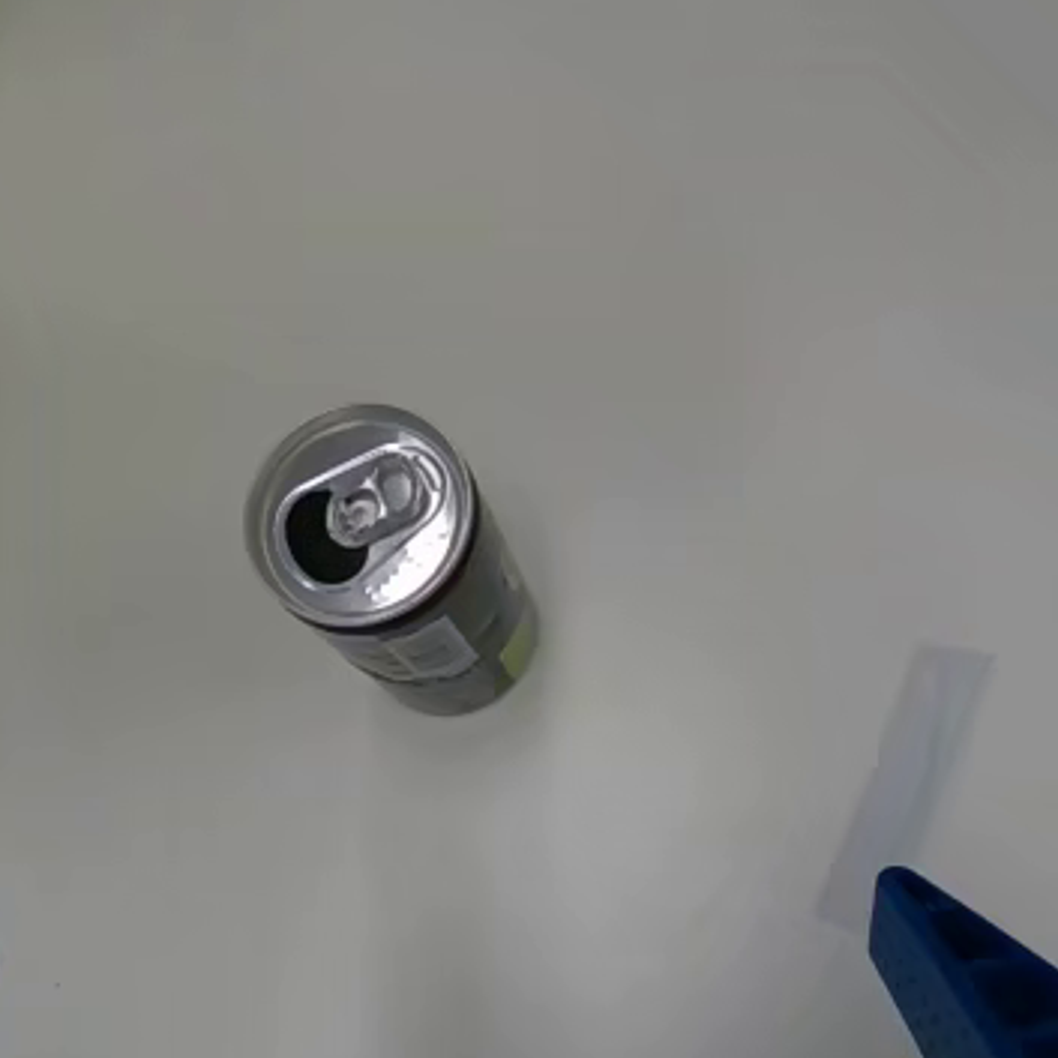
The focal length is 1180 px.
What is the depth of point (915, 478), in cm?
34.2
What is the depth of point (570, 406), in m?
0.37
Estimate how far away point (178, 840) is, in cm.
35.7
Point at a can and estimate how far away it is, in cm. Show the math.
Position in the image: (385, 537)
Endpoints: (324, 636), (474, 485)
Size in pixels = √((474 − 324)² + (636 − 485)²) = 213 px
True size ≈ 4.7 cm
Distance from the camera = focal length × true size ÷ size in pixels = 1180 × 4.7 ÷ 213 = 26.0 cm
